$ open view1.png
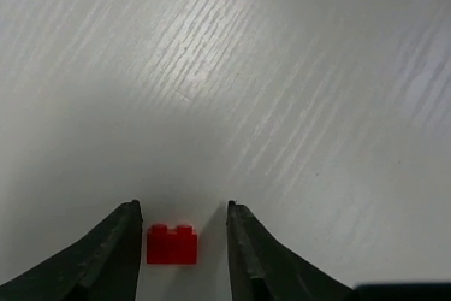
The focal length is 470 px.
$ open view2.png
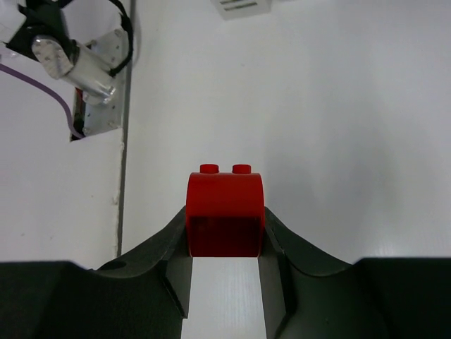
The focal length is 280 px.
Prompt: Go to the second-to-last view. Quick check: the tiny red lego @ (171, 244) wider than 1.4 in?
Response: Nope

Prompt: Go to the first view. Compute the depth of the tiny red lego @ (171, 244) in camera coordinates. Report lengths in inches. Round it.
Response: I'd estimate 6 in.

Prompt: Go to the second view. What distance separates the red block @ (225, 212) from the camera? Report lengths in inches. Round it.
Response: The camera is 4 in from the red block @ (225, 212).

